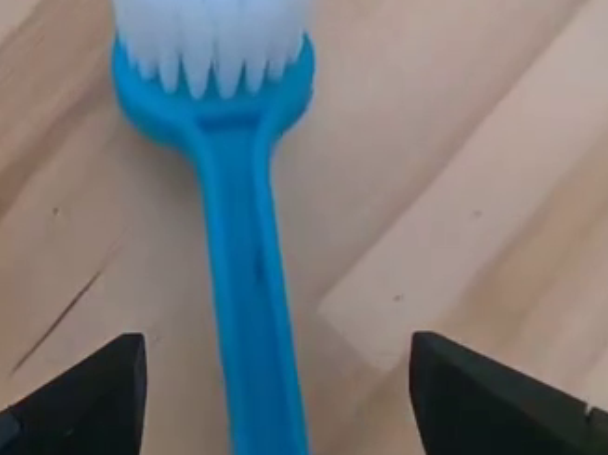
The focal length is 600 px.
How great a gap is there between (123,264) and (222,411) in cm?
3.8

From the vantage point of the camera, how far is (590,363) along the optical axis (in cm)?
14.9

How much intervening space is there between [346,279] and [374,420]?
0.105 ft

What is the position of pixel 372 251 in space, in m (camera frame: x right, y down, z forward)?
(0.015, 0.006, 0.139)

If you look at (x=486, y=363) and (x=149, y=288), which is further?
(x=149, y=288)

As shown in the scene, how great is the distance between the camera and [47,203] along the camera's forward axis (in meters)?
0.123

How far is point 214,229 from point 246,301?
0.014 m

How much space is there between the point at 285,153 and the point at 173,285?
3.8 cm

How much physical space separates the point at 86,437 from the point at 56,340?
57 mm

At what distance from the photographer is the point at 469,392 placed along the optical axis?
3.42 inches

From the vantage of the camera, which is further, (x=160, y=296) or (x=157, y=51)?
(x=160, y=296)

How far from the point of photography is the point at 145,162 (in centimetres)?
12.9

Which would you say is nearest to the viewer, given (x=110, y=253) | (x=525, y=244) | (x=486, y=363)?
(x=486, y=363)

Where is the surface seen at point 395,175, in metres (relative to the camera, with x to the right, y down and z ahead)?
(0.020, -0.012, 0.142)

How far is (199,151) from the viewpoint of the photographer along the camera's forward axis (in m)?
0.104

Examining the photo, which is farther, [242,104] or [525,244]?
[525,244]

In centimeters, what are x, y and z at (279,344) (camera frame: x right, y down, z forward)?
(-0.5, 2.1, 10.7)

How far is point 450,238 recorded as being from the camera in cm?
14.3

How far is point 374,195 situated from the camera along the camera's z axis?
0.140 meters

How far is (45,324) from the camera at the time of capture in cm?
12.0

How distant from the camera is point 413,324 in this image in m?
0.139

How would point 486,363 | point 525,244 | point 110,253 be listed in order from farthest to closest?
1. point 525,244
2. point 110,253
3. point 486,363
